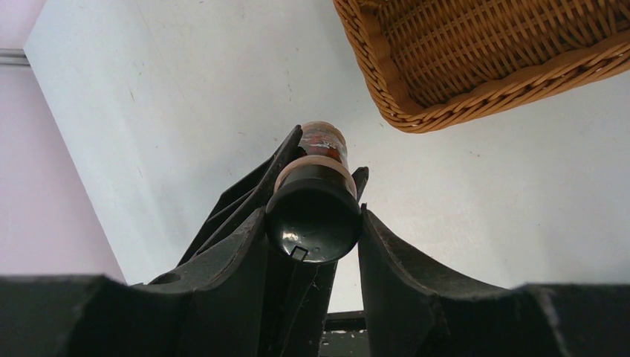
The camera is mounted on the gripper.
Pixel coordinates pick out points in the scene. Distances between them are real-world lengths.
| distance the spot at pixel x=457, y=91 to the spot at pixel x=76, y=253 | 865 millimeters |
| depth gap the spot at pixel x=88, y=145 vs the spot at pixel x=573, y=37 | 438 millimeters |
| the spot at pixel x=457, y=91 depth from viewpoint | 285 millimeters |
| the spot at pixel x=76, y=253 depth | 741 millimeters |
| closer to viewer the spot at pixel x=405, y=174 vs the spot at pixel x=477, y=65 | the spot at pixel x=477, y=65 |
| the spot at pixel x=507, y=245 camera distance | 307 millimeters |
